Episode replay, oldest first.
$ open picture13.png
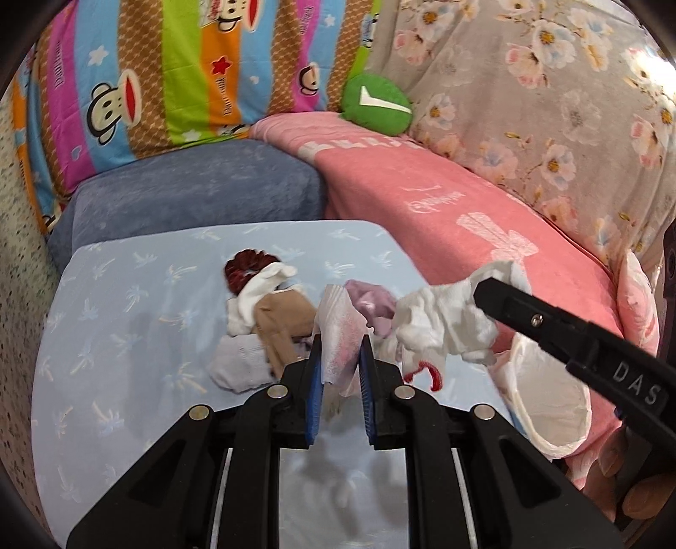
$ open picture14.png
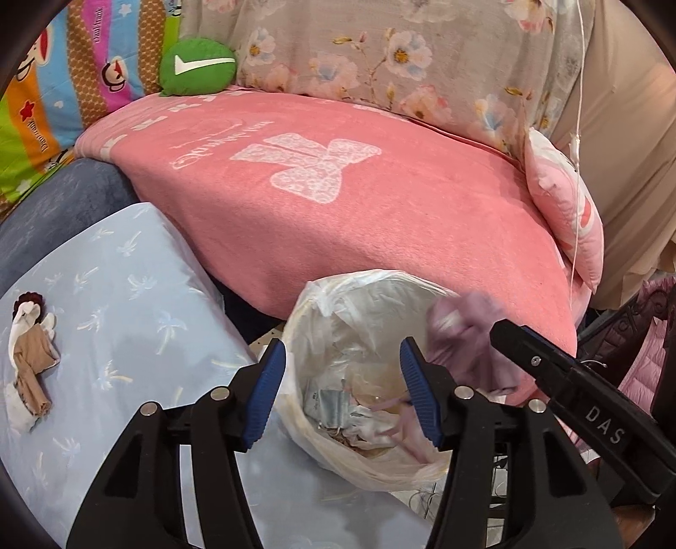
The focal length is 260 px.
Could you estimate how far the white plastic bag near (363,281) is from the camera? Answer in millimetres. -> I'd estimate 308 mm.
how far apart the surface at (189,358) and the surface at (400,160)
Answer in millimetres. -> Roughly 510 mm.
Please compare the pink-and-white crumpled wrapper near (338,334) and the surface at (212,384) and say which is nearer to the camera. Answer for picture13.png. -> That's the pink-and-white crumpled wrapper near (338,334).
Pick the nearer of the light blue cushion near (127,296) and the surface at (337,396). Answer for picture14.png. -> The light blue cushion near (127,296) is closer.
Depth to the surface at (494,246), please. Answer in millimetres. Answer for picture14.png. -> It's about 369 mm away.
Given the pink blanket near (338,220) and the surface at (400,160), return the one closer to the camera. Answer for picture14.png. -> I'd say the pink blanket near (338,220).
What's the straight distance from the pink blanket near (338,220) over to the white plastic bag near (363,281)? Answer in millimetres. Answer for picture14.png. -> 89 mm or so.
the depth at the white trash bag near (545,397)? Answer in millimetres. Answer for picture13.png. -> It's 395 mm away.
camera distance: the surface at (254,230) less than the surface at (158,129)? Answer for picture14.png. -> Yes.
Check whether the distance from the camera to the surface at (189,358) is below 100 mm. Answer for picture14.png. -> No.
